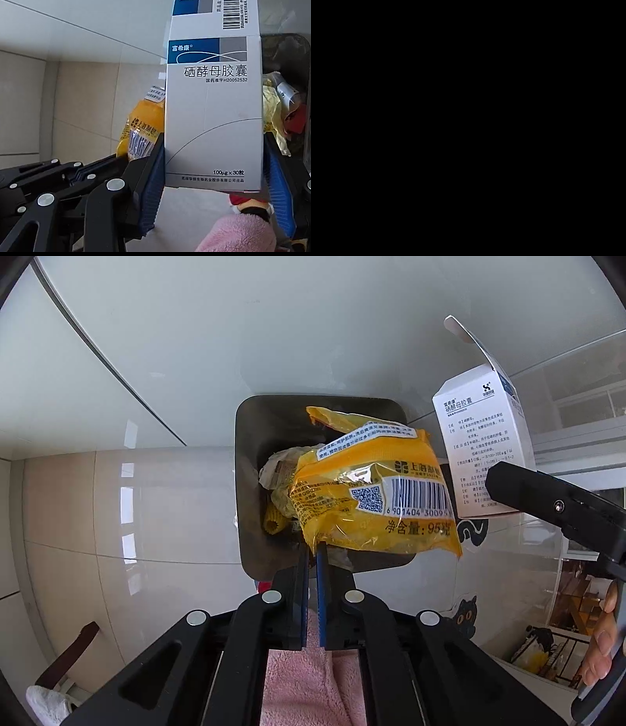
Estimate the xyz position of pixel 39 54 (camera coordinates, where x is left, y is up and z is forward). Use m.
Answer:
(0.478, 0.253, 0.859)

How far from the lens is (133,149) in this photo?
0.595 ft

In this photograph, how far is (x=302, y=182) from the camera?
7.4 cm

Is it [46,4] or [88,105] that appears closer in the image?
[46,4]

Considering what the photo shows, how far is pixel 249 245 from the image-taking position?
440 millimetres

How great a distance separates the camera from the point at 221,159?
0.101m

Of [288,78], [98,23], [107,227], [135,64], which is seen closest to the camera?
[107,227]

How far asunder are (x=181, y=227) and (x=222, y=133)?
2.438 ft

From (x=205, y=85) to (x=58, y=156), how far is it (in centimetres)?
117.5

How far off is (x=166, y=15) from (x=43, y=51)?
0.640m

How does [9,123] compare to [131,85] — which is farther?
[9,123]

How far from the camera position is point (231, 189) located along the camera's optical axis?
100 millimetres

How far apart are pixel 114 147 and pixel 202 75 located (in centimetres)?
82.7

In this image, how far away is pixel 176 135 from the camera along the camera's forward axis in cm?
10.9

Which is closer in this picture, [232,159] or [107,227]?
[107,227]

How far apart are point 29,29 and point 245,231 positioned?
599mm

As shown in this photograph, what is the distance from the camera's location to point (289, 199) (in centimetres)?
6.8

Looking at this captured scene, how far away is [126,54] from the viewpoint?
597mm

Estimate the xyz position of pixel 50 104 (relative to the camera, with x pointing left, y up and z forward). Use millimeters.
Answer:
(524, 82, 1121)

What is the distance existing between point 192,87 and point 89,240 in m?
0.077

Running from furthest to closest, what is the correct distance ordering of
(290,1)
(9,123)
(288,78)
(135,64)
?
(9,123) → (135,64) → (288,78) → (290,1)

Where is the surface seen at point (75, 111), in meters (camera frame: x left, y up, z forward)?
(0.360, 0.054, 1.040)

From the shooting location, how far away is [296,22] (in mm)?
188
